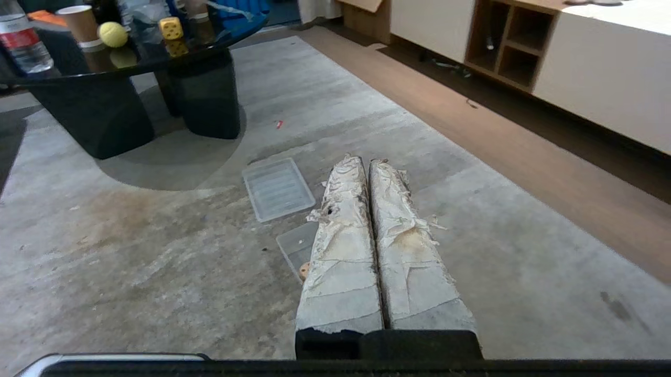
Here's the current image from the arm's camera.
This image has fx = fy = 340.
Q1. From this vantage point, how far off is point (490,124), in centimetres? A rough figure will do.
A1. It's roughly 138 centimeters from the lens.

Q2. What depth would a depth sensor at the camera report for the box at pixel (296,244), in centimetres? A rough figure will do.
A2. Estimated at 95 centimeters.

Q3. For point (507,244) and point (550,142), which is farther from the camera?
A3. Point (550,142), I'd say.

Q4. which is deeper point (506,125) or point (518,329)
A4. My answer is point (506,125).

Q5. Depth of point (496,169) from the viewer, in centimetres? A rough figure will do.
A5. Estimated at 116 centimeters.

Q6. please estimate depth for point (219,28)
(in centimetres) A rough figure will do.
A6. It's about 106 centimeters away.

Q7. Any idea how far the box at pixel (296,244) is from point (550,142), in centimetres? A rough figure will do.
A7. Roughly 104 centimeters.

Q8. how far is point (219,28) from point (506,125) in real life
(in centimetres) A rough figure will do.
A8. Just about 113 centimeters.

